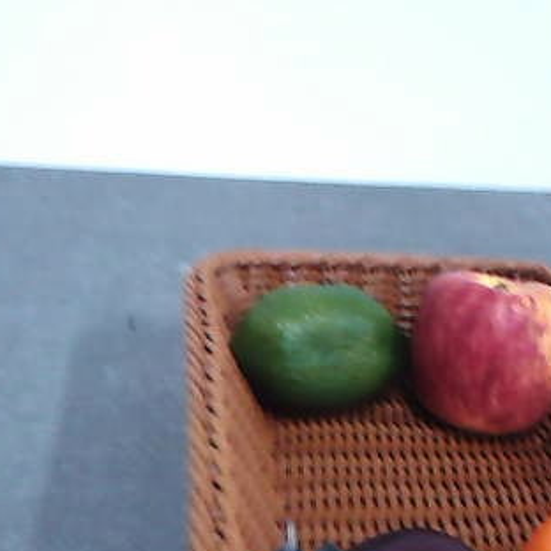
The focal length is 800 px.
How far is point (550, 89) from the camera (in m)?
0.71
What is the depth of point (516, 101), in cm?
71.4
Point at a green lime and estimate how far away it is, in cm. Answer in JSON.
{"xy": [313, 345], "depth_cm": 34.6}
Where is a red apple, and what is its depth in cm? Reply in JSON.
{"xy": [493, 336], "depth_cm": 33.6}
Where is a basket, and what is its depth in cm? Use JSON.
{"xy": [355, 475], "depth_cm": 34.0}
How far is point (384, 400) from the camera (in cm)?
39.2
